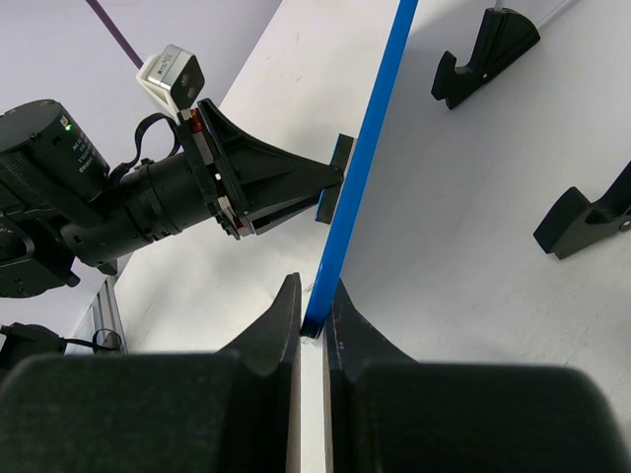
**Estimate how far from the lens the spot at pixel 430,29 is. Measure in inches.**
The camera is 13.9 in from the spot at pixel 430,29.

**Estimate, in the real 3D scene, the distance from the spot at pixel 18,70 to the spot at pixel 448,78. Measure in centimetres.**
roughly 67.4 cm

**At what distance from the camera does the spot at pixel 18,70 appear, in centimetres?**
I'd say 60.3 cm.

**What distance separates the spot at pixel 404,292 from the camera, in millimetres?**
253 mm, roughly.

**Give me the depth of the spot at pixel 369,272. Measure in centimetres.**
Depth: 28.2 cm.

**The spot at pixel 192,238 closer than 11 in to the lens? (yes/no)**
No

